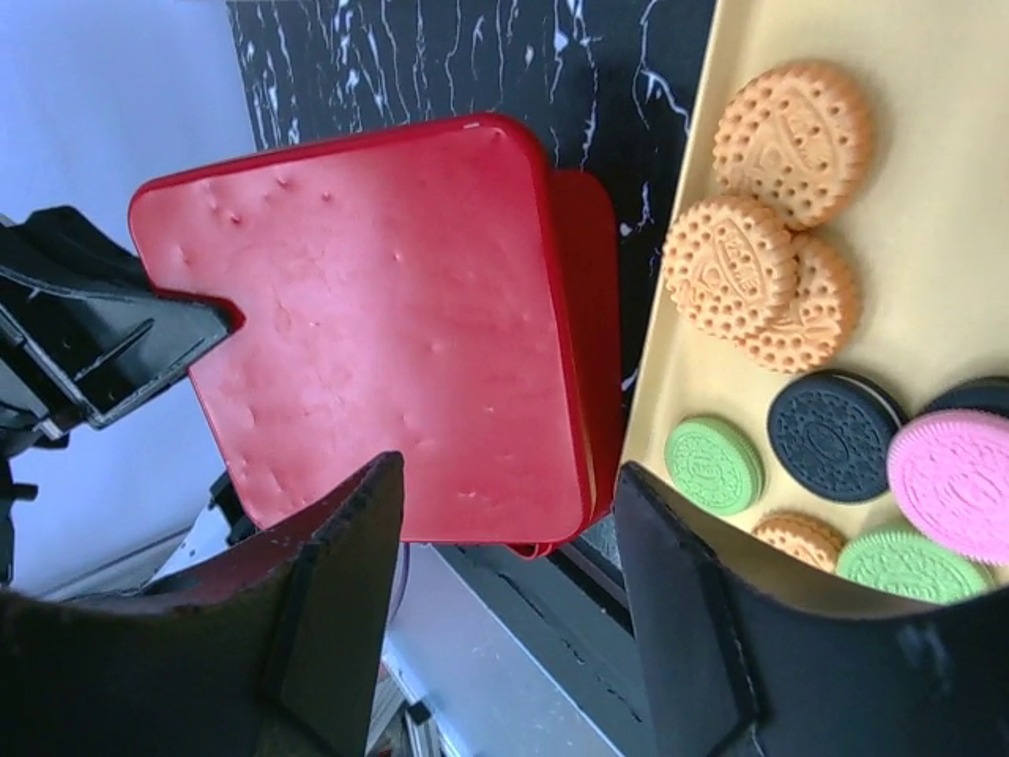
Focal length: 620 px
Depth estimate for the orange cookie near (793, 141), please. (in centimeters) Digits only.
18.2
Which one is less deep in the scene, the red lid near (387, 264) or the pink cookie near (948, 466)?
pink cookie
Need depth of the yellow plastic tray near (923, 235) from the camera. (in centimeters) Digits only.
17.2
I need the width of the orange cookie near (793, 141). (in centimeters) Digits only.
4.7
what's the real distance the yellow plastic tray near (923, 235) to the red lid near (387, 264)
(in centimeters) Digits only.
17.8
